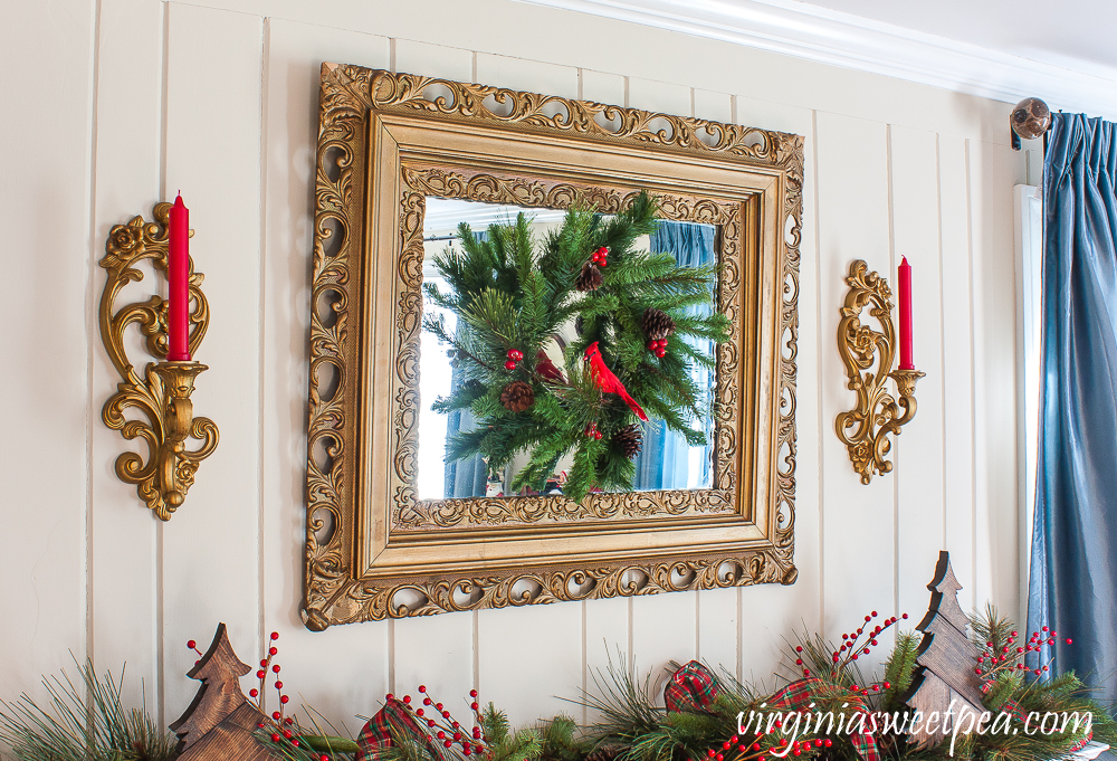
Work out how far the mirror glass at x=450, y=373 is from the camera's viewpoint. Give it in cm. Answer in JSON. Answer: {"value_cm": 136.3}
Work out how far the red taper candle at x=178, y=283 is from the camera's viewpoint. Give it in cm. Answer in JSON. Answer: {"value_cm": 118.8}
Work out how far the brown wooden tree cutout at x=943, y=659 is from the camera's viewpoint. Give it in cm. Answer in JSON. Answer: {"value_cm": 147.8}
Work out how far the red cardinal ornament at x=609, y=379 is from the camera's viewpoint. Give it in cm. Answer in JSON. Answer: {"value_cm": 139.8}
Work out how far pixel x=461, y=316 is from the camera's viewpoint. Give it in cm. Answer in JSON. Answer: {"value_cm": 136.3}
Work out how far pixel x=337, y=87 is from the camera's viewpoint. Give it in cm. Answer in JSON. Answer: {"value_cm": 130.8}
